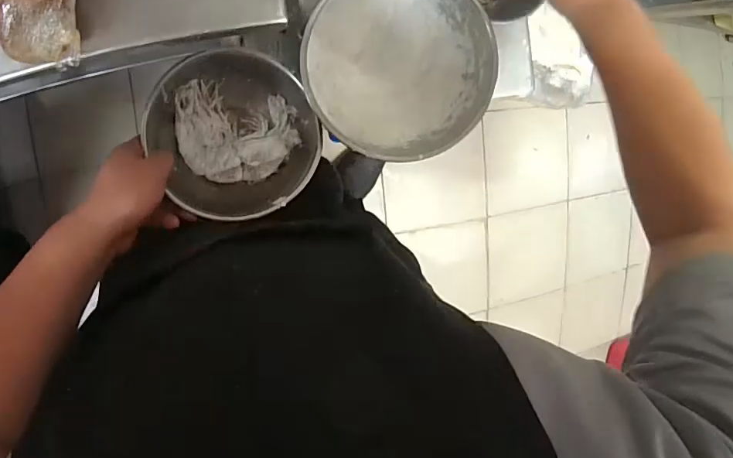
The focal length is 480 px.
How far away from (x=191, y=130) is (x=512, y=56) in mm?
417

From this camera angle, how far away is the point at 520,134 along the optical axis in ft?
4.252

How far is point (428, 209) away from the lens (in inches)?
50.19

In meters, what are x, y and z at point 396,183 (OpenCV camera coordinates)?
(0.079, -0.117, 1.225)

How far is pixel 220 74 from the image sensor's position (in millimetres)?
465

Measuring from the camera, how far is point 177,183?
465mm

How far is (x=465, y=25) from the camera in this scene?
478 mm

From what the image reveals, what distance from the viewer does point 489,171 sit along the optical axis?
4.222 feet

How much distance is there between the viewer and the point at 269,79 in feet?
1.581

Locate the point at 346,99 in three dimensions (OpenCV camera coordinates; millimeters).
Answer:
(-23, -152, 548)

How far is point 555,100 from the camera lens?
86.1cm

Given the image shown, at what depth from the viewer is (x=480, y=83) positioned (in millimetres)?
475

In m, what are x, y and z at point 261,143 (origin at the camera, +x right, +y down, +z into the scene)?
(-0.104, -0.085, 0.459)
